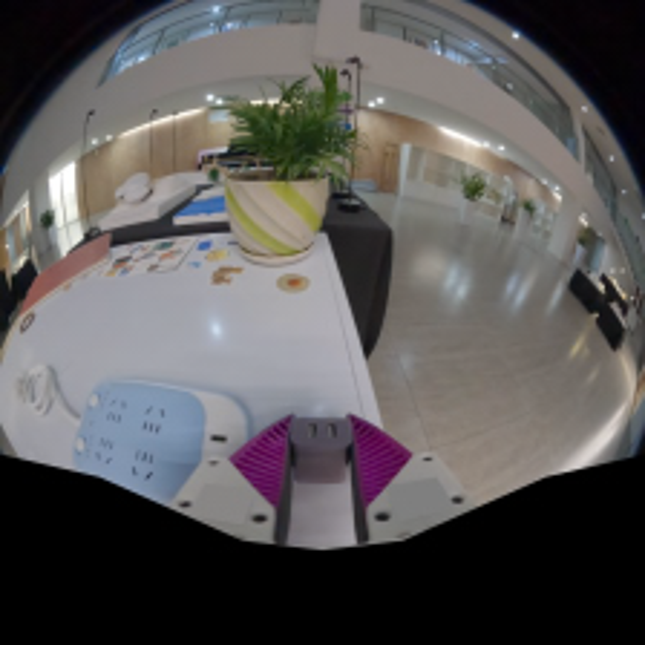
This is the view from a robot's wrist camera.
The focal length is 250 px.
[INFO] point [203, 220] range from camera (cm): 62.3
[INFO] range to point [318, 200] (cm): 35.4
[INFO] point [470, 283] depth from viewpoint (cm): 221.4
